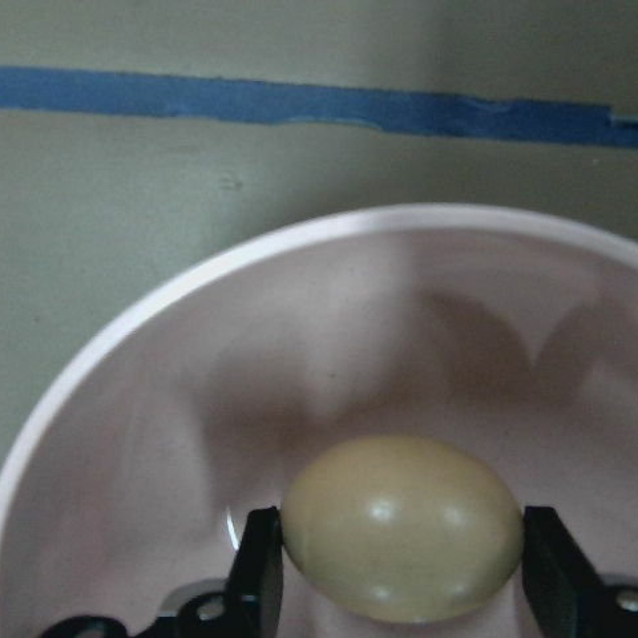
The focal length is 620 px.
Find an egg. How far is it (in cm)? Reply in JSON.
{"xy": [403, 528], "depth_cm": 13.5}
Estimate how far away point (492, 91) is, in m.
0.151
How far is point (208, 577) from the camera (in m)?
0.159
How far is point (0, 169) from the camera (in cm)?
15.2
